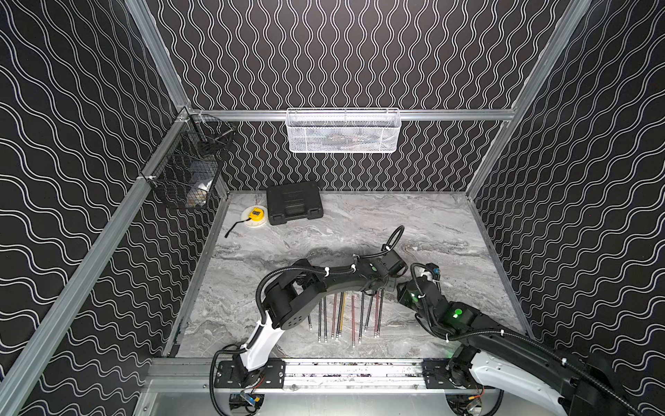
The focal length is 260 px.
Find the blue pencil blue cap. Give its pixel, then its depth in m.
(362, 302), 0.897 m
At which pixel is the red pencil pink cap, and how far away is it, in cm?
(335, 296), 91.0 cm
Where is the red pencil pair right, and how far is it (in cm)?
(378, 296), 91.2 cm
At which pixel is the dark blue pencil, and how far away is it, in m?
(340, 309), 0.879 m
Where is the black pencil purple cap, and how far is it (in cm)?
(380, 293), 91.7 cm
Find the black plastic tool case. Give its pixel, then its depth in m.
(285, 202), 1.118 m
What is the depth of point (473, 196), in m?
1.255
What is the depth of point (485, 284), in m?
0.943
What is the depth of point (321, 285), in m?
0.526
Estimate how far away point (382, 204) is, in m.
1.187
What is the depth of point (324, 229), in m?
1.095
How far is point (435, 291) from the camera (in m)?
0.623
